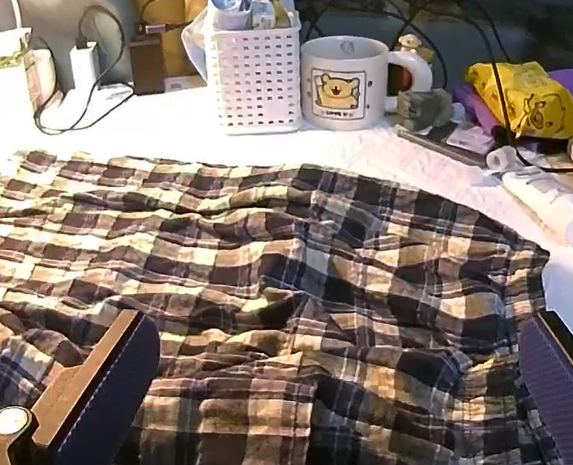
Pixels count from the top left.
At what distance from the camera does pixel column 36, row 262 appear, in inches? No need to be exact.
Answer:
14 in
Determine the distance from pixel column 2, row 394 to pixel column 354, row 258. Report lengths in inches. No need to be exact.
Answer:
9 in
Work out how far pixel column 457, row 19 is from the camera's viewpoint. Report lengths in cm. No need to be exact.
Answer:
63 cm
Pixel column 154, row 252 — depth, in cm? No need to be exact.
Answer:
36 cm
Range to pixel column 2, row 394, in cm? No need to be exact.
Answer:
23 cm
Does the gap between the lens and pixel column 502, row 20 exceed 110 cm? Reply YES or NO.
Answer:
NO
